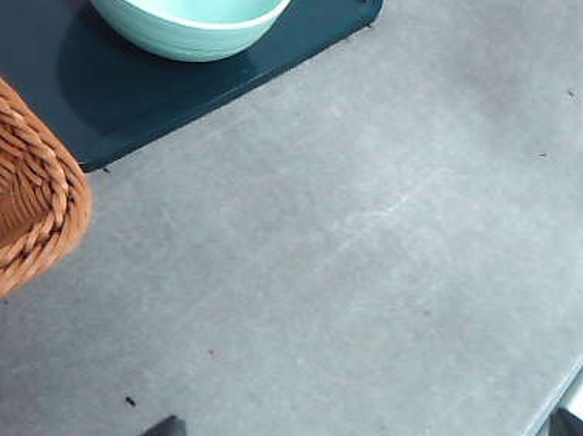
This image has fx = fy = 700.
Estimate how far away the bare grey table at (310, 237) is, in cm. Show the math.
Real size ≈ 25.8 cm
Edge pixels: (181, 130), (534, 424)
Size in the image = sqrt((534 - 181)^2 + (424 - 130)^2) = 459 px
Depth = focal length * real size / size in the image = 700 * 25.8 / 459 = 39.3 cm
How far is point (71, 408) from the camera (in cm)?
30.8
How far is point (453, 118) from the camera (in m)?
0.478
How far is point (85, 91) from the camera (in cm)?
37.5
